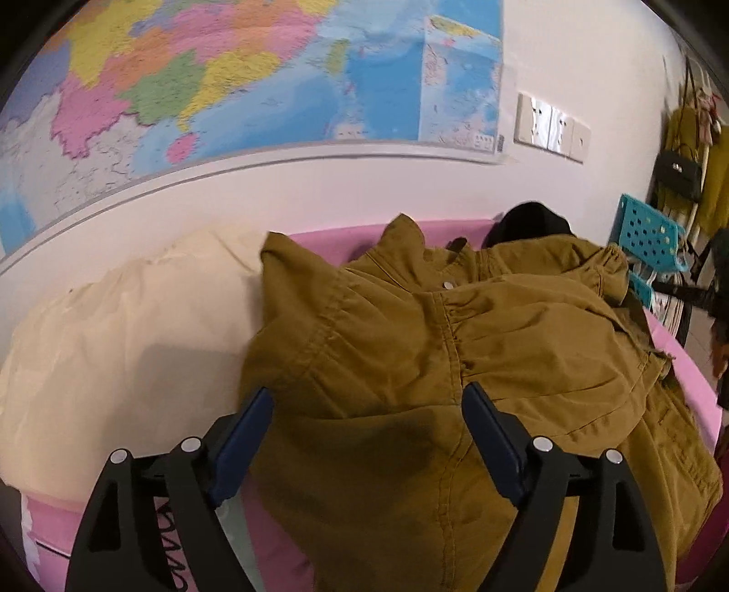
Operator: Depth of the cream pillow located at (x=123, y=333) from the viewer? Give it in centimeters.
Robot: 14.7
Operator: Depth of the point at (x=540, y=461) from the viewer? Give it in centimeters.
Robot: 6.0
Operator: Depth of the mustard jacket located at (x=479, y=364) from the viewer? Give it in centimeters.
Robot: 17.9
Operator: Depth of the black garment located at (x=529, y=223) from the viewer? Give it in centimeters.
Robot: 35.9
Operator: Depth of the point at (x=336, y=202) from the viewer? Give it in centimeters.
Robot: 33.2
Operator: Depth of the pink bedsheet located at (x=328, y=239) from the viewer? Give it in centimeters.
Robot: 34.4
Operator: For the log: distance between the black garment located at (x=529, y=223) and the mustard jacket located at (x=479, y=364)? Give it in centimeters.
Robot: 30.5
Operator: How far does the point at (x=508, y=305) lie from the point of view of this shot? Give it in centimeters.
Robot: 20.1
